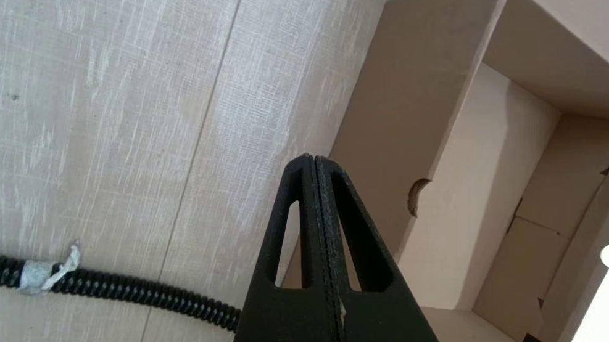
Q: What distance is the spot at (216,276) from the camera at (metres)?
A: 0.350 meters.
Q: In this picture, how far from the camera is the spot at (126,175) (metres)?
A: 0.292 meters.
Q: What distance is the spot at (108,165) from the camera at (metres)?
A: 0.285 meters.
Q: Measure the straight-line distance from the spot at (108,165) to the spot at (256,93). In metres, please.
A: 0.128 meters.
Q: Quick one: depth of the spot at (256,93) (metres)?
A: 0.330 meters.
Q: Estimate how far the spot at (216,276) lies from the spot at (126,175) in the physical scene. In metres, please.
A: 0.121 meters.
